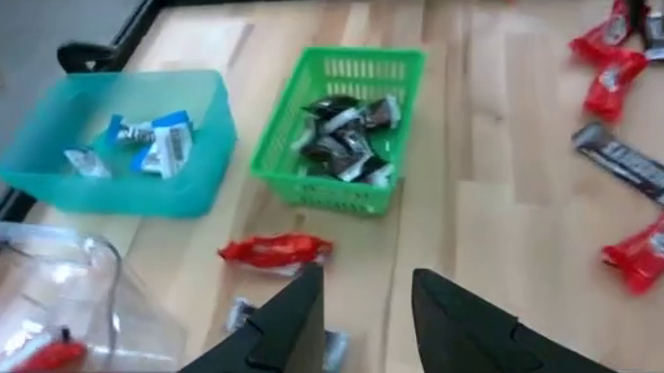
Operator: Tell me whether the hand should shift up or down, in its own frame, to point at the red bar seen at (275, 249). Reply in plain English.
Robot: The gripper should go down.
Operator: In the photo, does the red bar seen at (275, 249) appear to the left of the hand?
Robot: yes
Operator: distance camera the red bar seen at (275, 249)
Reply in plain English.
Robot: Estimated at 322 mm.
